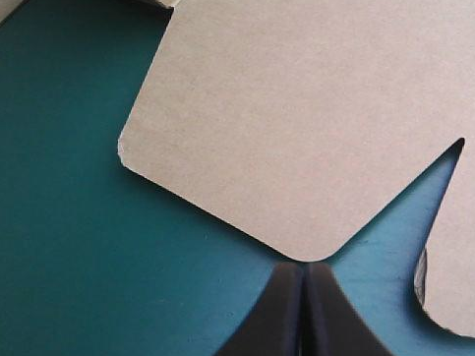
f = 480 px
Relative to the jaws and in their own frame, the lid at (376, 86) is 1.6 inches right, 0.9 inches up and 6.3 inches forward.
